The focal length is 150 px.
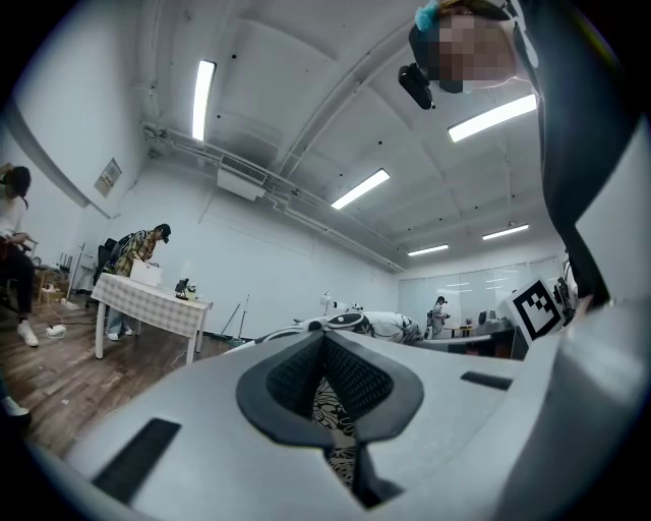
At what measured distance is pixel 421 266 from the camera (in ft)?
16.853

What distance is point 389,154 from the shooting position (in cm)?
241.9

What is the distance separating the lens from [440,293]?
4266 millimetres

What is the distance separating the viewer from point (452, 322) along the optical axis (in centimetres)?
364.9

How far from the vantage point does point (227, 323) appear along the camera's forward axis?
8.257 ft

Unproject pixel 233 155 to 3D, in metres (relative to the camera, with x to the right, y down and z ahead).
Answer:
(-1.453, -1.660, 2.039)

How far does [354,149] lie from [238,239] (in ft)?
9.395

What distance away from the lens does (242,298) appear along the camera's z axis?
278.5 centimetres

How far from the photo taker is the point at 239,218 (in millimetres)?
3005

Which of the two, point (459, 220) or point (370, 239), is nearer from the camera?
point (459, 220)

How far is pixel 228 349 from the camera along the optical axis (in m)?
2.026

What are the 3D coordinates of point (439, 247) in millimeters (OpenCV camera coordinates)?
(3289, -254, 3718)

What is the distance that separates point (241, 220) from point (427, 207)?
4588mm

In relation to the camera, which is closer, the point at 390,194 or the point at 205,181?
the point at 205,181

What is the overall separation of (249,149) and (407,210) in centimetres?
408.1

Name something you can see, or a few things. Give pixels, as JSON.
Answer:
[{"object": "checked-cloth table", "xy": [153, 304]}]

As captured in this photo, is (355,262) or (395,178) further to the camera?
(355,262)

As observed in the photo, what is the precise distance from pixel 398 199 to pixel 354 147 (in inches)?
72.30
